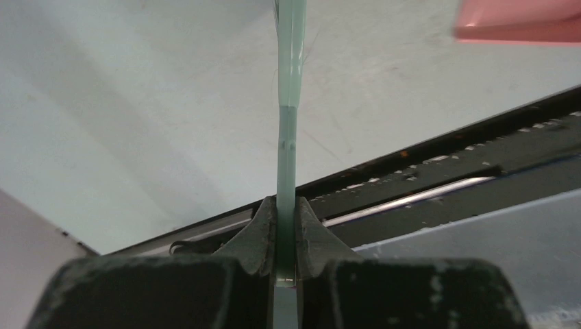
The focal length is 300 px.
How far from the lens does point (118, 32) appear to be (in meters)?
0.27

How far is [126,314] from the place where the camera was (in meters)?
0.03

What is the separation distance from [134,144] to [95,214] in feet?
0.53

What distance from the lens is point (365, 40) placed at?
0.26m

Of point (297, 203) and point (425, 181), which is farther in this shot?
point (425, 181)

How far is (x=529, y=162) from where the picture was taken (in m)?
0.34

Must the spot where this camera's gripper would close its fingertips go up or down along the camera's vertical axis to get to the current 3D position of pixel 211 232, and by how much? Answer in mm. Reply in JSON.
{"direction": "down", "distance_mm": 81}

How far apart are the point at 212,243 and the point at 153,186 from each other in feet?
0.40

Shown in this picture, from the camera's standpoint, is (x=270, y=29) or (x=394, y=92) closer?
(x=270, y=29)

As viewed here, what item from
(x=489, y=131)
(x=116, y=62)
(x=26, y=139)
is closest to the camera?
(x=116, y=62)

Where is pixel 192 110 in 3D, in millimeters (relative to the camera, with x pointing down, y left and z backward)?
(-59, 106, -313)

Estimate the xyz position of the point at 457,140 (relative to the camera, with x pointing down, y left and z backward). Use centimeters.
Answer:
(-2.8, -18.5, -32.8)

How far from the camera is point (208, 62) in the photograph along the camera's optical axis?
28.1cm

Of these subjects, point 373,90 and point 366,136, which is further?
point 366,136

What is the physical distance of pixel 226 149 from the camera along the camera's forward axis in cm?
34.5

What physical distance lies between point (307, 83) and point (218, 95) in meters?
0.09

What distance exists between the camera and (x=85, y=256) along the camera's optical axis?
545 mm

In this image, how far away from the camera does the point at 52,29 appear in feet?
0.87

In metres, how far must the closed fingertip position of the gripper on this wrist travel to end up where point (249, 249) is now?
0.07

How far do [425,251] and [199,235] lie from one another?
34.4cm

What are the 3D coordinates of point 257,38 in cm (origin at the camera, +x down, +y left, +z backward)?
(-11.5, 3.1, -26.5)

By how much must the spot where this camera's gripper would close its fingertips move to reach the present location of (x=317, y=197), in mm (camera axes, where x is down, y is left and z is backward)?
(23, -35, -238)

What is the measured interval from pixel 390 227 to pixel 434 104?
0.613 feet

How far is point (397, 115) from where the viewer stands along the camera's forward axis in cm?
30.9

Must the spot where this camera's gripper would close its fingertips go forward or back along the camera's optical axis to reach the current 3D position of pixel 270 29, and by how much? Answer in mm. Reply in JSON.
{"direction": "forward", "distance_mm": 110}

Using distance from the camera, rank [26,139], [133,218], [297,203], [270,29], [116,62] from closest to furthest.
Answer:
[297,203] < [270,29] < [116,62] < [26,139] < [133,218]

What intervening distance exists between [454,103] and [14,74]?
44.8 centimetres
